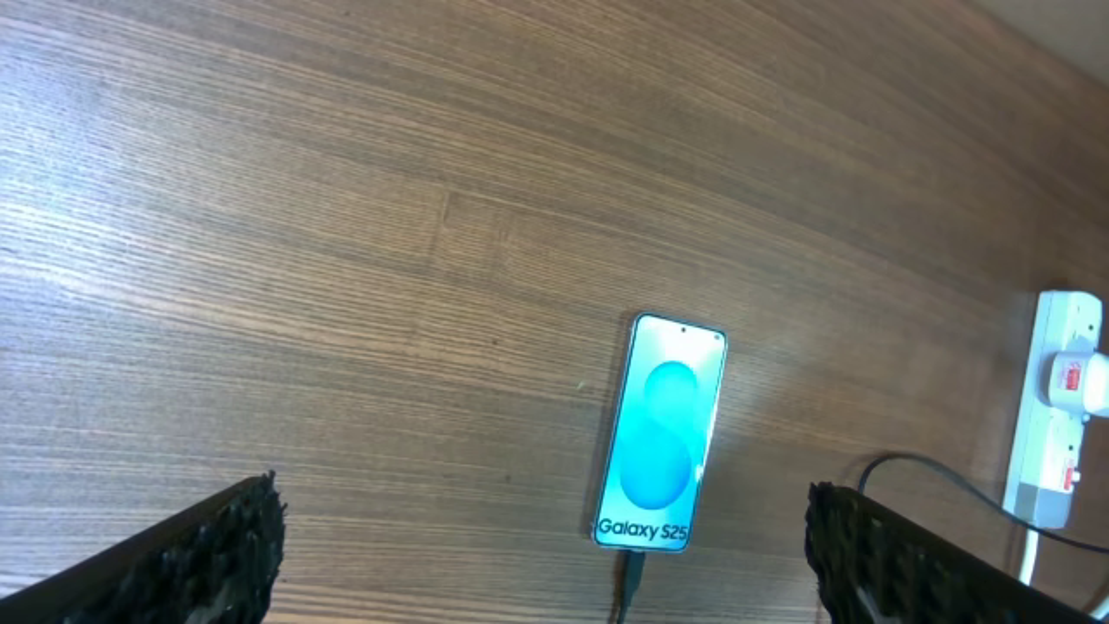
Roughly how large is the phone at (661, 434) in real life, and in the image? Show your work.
Real size ≈ 14.5 cm
Opposite edges: (639, 548), (683, 321)
Apparent size = √((683 - 639)² + (548 - 321)²) = 231 px
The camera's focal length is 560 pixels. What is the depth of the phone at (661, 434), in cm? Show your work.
Depth = focal length · real size / apparent size = 560 · 14.5 / 231 = 35.2 cm
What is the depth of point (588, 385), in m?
0.346
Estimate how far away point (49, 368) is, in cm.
25.2
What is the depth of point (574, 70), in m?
0.344
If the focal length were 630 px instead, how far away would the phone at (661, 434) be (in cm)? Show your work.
Depth = focal length · real size / apparent size = 630 · 14.5 / 231 = 39.5 cm
